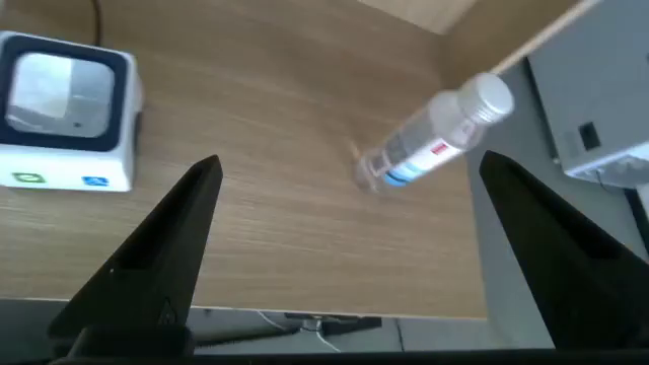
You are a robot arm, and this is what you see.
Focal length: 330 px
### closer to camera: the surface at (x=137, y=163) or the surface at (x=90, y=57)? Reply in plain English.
Pretty sure it's the surface at (x=90, y=57).

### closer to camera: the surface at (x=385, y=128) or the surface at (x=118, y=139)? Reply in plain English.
Pretty sure it's the surface at (x=118, y=139).

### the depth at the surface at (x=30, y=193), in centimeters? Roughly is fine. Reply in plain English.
About 25 centimetres.

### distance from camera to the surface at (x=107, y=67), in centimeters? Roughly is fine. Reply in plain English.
I'd estimate 24 centimetres.

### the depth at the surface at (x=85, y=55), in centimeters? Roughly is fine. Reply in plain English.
23 centimetres or so.

